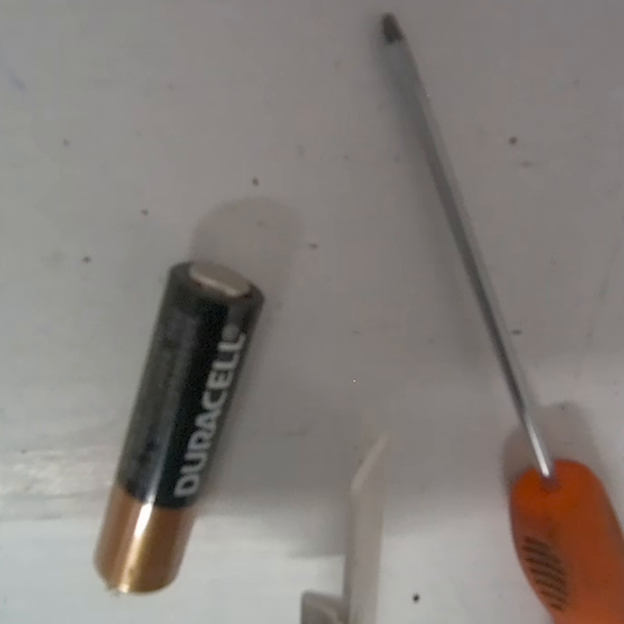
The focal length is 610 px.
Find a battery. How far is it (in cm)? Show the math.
Position in the image: (179, 435)
Opposite edges: (130, 416), (218, 443)
Size in the image = sqrt((218 - 130)^2 + (443 - 416)^2) = 92 px
Physical size: about 1.3 cm
Depth = focal length * physical size / size in the image = 610 * 1.3 / 92 = 8.6 cm
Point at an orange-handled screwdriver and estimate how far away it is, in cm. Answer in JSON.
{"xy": [604, 612], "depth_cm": 10.4}
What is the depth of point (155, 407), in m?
0.09
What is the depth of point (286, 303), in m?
0.10
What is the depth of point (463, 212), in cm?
9.6
